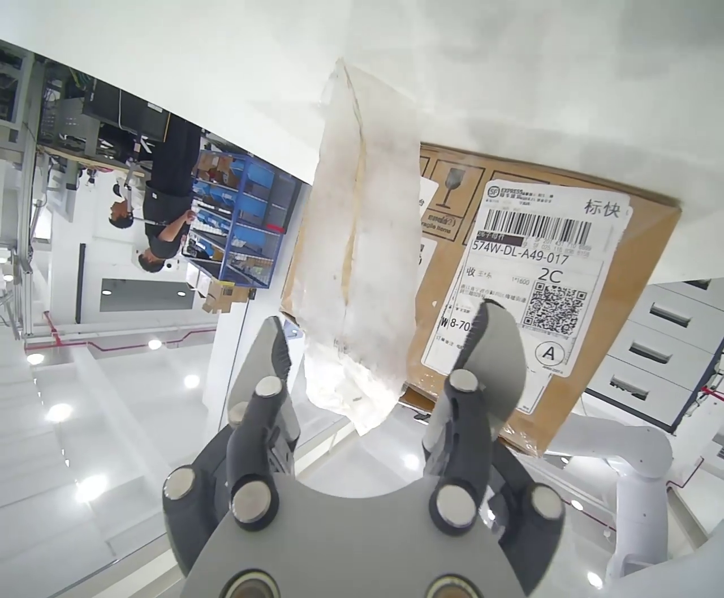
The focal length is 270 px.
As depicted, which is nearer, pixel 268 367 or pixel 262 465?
pixel 262 465

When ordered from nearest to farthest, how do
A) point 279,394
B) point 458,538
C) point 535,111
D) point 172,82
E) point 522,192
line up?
point 458,538, point 279,394, point 535,111, point 522,192, point 172,82

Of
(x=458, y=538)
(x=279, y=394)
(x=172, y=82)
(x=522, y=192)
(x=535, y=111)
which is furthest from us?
(x=172, y=82)

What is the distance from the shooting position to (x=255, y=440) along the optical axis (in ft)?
0.23

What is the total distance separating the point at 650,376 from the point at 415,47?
1.17 meters

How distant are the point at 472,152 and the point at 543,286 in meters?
0.10

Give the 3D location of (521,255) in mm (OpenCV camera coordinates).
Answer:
(99, -29, 162)

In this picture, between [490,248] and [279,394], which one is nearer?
[279,394]

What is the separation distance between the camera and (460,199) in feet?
0.58

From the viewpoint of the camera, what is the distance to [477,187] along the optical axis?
6.79 inches

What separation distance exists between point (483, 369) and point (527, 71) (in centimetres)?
11.3

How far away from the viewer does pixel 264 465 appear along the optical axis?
6.7 centimetres

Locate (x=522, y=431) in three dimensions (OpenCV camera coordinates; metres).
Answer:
(0.102, 0.078, 0.168)

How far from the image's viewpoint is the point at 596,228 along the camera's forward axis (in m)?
0.14

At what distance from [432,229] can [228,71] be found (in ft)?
0.64

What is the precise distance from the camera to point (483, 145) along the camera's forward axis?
0.527 feet

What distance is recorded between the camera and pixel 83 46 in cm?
20.8

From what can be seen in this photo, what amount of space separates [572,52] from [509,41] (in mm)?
21

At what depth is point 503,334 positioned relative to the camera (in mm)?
93

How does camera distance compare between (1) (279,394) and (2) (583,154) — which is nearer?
(1) (279,394)

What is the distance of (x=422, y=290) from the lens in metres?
0.19

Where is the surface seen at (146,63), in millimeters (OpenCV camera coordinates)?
(-185, -214, 219)

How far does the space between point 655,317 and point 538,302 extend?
40.34 inches
